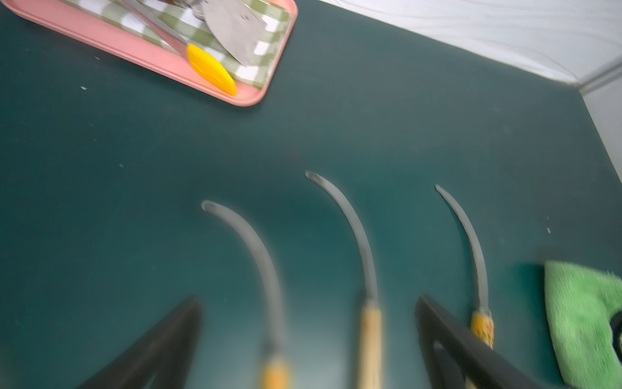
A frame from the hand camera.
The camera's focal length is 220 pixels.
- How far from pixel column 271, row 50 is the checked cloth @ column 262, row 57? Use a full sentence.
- The direct distance between the checked cloth @ column 262, row 57 and pixel column 271, row 50 works out to 19 mm.
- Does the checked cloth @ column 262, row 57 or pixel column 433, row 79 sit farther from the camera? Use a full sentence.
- Comparing pixel column 433, row 79 and the checked cloth @ column 262, row 57, the more distant object is pixel column 433, row 79.
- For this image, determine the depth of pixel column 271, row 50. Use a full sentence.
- The distance from the camera to pixel column 271, row 50 is 310 mm.
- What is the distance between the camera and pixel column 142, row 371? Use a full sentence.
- Relative to the camera, pixel column 142, row 371 sits at a depth of 63 mm.
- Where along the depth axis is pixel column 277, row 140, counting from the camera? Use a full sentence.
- From the lens, pixel column 277, row 140 is about 285 mm away.
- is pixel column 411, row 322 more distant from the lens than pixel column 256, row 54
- no
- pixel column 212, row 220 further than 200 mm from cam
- yes
